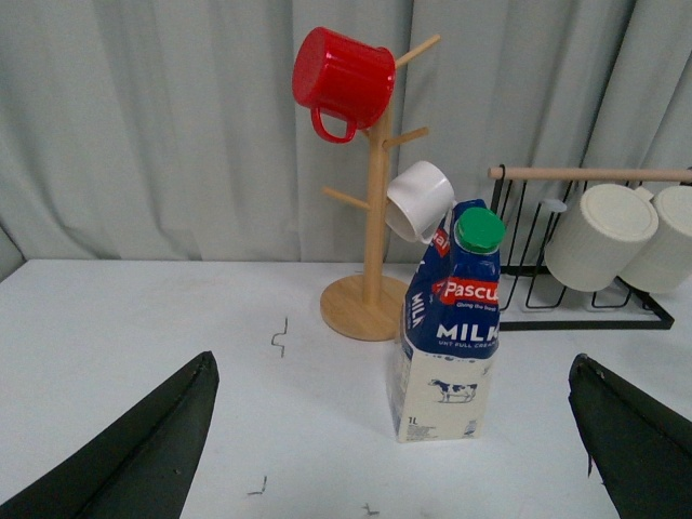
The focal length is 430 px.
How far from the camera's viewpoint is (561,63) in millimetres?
472

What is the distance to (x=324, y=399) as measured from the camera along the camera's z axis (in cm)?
42.4

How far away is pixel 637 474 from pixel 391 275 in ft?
1.768

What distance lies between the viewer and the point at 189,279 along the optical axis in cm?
60.1

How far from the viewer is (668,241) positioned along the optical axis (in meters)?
0.435

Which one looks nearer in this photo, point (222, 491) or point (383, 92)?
point (222, 491)

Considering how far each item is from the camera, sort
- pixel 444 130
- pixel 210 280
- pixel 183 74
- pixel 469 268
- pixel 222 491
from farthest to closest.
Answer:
pixel 210 280, pixel 444 130, pixel 183 74, pixel 222 491, pixel 469 268

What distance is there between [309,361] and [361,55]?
0.305m

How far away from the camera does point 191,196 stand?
1.830 feet

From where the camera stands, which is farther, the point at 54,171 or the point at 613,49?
the point at 54,171

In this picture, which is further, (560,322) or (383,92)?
(560,322)

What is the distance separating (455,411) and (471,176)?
1.019ft

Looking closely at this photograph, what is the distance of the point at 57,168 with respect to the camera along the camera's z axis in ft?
1.773

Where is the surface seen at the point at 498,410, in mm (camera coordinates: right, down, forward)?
(148, 140, 416)

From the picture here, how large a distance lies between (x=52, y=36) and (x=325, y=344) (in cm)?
43.4

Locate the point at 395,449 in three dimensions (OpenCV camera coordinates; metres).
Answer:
(0.043, 0.161, 0.378)

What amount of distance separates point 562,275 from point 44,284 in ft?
2.174

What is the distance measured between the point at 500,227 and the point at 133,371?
1.279 feet

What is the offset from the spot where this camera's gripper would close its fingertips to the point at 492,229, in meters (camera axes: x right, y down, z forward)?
(0.087, -0.045, 0.181)

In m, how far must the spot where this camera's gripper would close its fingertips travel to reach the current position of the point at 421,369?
0.242

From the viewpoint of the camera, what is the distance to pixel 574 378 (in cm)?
9.8

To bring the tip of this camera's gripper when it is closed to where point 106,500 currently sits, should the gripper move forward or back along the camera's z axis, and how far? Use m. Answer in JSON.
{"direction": "back", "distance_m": 0.040}

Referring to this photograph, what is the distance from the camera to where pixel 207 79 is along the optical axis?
46.9 cm

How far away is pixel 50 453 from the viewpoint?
0.368m

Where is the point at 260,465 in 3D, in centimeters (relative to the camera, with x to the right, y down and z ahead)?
(-7.2, 16.8, 36.2)

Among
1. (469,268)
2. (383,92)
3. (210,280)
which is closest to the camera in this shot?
(469,268)

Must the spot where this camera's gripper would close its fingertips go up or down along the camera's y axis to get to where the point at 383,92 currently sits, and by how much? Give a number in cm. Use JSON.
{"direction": "up", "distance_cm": 17.3}
